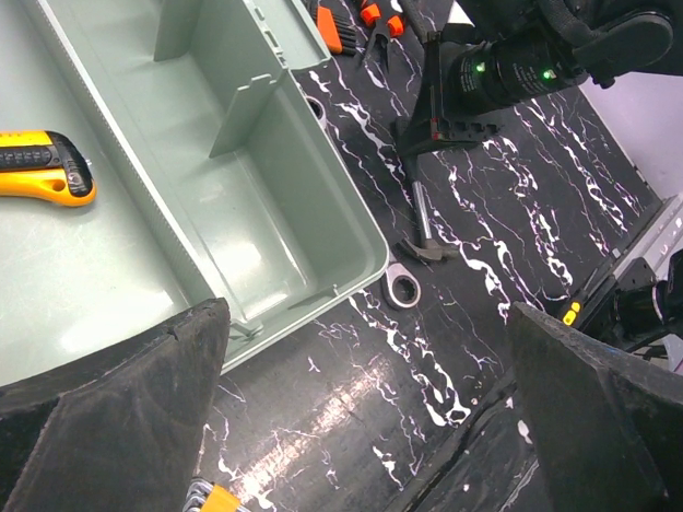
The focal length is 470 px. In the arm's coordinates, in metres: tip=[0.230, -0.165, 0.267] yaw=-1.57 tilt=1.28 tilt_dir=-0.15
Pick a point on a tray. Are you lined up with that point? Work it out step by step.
Tray: pixel (144, 69)
Spot straight below the gripper: (214, 383)
Offset right in the picture: about -0.092 m
Offset up in the picture: about 0.257 m
Picture right, in the arm's axes = (cos(yaw), sin(yaw)) = (cos(-1.57), sin(-1.57)) = (0.001, -1.000)
Picture up, in the arm's axes = (-sin(yaw), cos(yaw)) = (1.000, 0.001)
Move = offset right * picture right + offset up * picture up = -0.092 * (0.001, -1.000) + 0.257 * (1.000, 0.001) = (0.257, 0.092) m
Goal = tip + move = (0.230, -0.165) + (0.257, 0.092) = (0.487, -0.073) m
Distance to move = sqrt(0.257^2 + 0.092^2) = 0.273 m
Lined up (within 0.02 m)? 0.273 >= 0.02, so no
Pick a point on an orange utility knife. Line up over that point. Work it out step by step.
Orange utility knife: pixel (28, 162)
Spot straight below the gripper: (214, 383)
Offset right in the picture: about -0.120 m
Offset up in the picture: about 0.079 m
Picture right, in the arm's axes = (cos(yaw), sin(yaw)) = (cos(-1.57), sin(-1.57)) = (0.001, -1.000)
Picture up, in the arm's axes = (-sin(yaw), cos(yaw)) = (1.000, 0.001)
Move = offset right * picture right + offset up * picture up = -0.120 * (0.001, -1.000) + 0.079 * (1.000, 0.001) = (0.079, 0.120) m
Goal = tip + move = (0.230, -0.165) + (0.079, 0.120) = (0.309, -0.045) m
Distance to move = sqrt(0.079^2 + 0.120^2) = 0.144 m
Lined up to begin with (within 0.02 m)? 0.144 >= 0.02, so no
